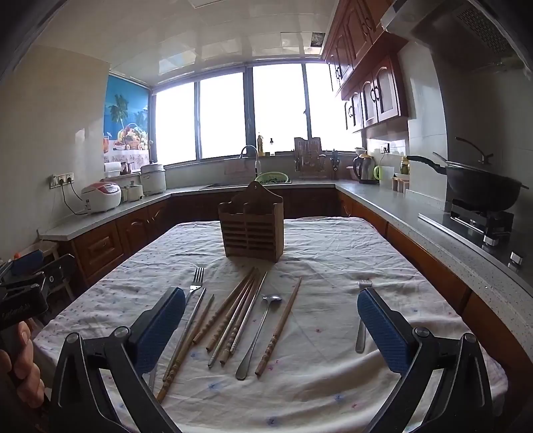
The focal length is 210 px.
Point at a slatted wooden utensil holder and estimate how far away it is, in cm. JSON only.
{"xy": [252, 218], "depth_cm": 47.3}
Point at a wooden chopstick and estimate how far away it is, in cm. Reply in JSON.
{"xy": [270, 346], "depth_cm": 24.1}
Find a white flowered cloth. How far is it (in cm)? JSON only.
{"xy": [315, 385], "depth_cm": 17.5}
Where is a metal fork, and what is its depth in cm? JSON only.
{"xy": [199, 274], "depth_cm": 43.9}
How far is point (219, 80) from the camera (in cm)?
201.5
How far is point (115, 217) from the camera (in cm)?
102.6
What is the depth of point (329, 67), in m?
1.650
